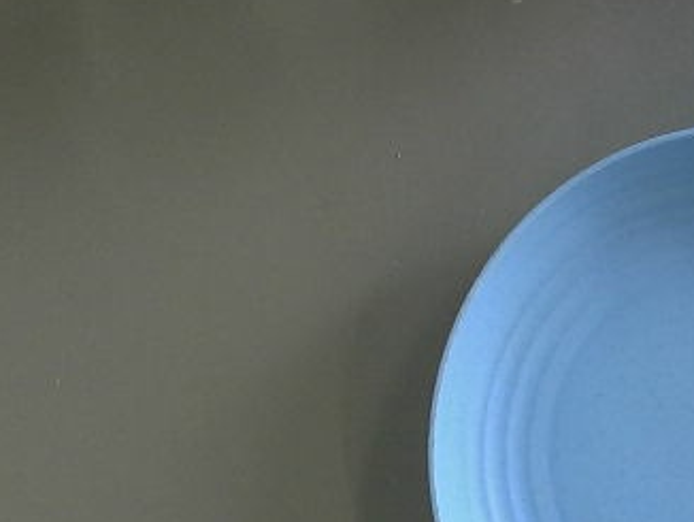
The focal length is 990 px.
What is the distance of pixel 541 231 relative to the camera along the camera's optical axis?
1.081 feet

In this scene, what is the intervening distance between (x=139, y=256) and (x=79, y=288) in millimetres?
23

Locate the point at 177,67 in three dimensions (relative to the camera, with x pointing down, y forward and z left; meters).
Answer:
(-0.067, 0.360, 0.059)

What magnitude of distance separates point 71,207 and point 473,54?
15.2 cm

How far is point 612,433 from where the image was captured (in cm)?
34.1

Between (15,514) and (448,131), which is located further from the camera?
(448,131)

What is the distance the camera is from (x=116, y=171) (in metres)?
0.35

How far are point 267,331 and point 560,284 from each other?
10.3cm

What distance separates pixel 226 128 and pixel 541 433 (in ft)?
0.50

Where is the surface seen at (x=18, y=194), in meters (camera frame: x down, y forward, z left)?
(-0.022, 0.351, 0.112)

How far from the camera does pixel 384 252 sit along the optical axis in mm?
352

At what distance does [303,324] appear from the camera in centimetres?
34.6

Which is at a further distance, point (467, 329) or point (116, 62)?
point (116, 62)

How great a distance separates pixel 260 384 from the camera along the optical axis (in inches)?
13.47

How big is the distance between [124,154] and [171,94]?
0.087 feet

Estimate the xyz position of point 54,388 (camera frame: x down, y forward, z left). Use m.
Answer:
(0.043, 0.339, 0.098)

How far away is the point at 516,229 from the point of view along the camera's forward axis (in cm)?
32.5

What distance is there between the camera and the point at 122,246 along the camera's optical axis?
34.9 centimetres

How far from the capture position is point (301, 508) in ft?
1.10
